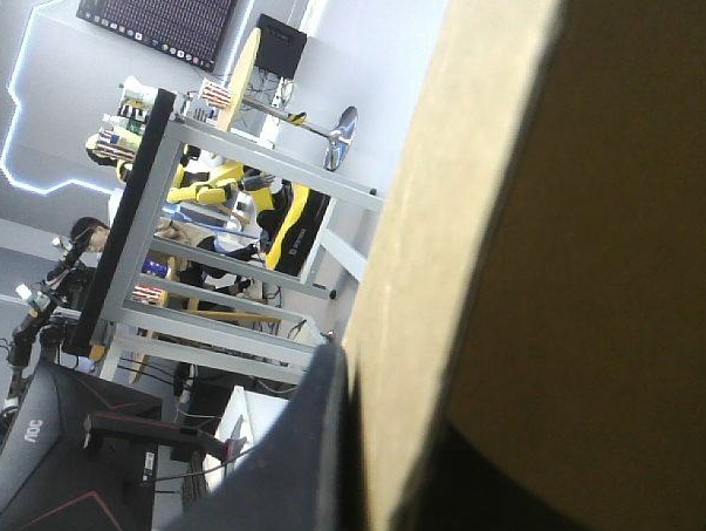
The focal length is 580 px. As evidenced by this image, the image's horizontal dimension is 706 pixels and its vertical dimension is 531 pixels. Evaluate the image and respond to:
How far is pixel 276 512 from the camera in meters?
0.065

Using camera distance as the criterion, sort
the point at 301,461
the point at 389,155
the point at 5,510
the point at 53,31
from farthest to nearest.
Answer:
the point at 53,31 → the point at 389,155 → the point at 5,510 → the point at 301,461

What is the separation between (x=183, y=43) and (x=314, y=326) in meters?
3.772

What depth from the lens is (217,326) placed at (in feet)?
6.525

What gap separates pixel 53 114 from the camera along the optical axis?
5541mm

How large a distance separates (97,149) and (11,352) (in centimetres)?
117.0

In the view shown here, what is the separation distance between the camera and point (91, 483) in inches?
57.93

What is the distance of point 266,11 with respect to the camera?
5.761 metres

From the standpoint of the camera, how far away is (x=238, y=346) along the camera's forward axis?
6.629 feet

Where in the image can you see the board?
(569, 238)

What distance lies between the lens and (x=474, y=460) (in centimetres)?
7.6

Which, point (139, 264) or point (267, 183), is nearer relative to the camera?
point (139, 264)

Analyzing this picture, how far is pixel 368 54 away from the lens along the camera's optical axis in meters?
3.682

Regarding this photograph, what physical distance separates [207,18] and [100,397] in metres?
4.951

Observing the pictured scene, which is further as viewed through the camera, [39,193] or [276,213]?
[39,193]

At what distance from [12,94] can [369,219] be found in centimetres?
432.8

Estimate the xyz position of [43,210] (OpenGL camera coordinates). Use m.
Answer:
(-3.056, 0.550, -5.765)

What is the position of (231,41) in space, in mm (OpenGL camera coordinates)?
(-1233, 2270, -5783)
